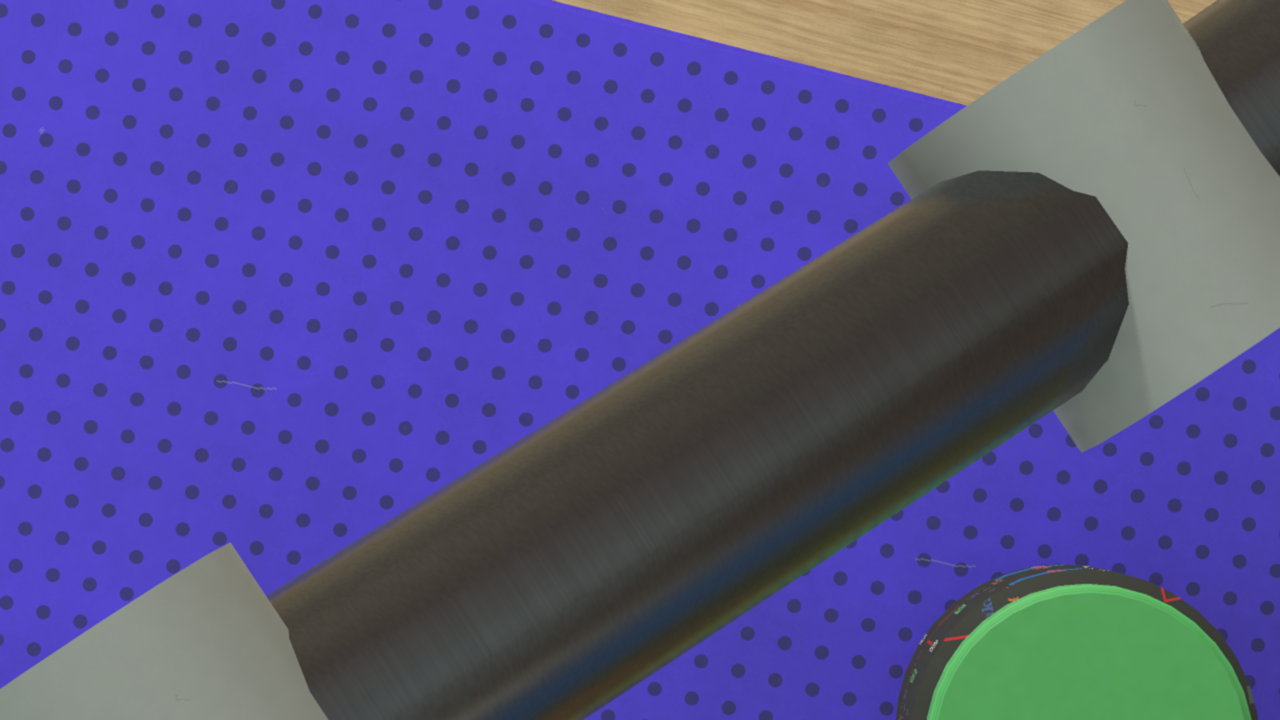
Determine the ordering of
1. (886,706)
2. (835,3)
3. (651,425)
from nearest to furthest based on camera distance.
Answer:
(651,425) < (886,706) < (835,3)

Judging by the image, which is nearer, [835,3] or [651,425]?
[651,425]

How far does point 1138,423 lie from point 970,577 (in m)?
0.06

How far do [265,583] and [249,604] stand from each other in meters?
0.51

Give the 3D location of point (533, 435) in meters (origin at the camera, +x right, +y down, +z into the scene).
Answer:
(-0.020, 0.014, 1.001)

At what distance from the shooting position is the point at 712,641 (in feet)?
4.73

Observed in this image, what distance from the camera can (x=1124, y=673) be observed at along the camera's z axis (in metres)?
1.33

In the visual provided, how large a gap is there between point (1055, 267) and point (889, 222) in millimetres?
34

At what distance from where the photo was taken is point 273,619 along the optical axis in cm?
94.5

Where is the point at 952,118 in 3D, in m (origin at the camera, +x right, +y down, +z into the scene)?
(0.062, -0.048, 1.057)

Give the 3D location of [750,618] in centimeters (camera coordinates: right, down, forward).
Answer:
(3.0, 7.0, 144.2)

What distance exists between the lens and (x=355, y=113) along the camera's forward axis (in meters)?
1.45

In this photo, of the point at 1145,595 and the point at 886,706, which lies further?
the point at 886,706

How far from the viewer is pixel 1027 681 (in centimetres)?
133.3

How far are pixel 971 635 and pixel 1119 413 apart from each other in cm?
28.4

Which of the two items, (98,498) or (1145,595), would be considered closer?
(1145,595)

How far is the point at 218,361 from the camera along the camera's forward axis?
1444mm

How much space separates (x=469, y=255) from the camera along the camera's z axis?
56.87 inches

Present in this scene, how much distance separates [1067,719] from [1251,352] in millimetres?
155

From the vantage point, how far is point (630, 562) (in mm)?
977

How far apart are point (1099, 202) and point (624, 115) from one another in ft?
1.33

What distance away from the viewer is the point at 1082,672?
1333 millimetres

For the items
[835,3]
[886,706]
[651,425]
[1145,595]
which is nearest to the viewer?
[651,425]
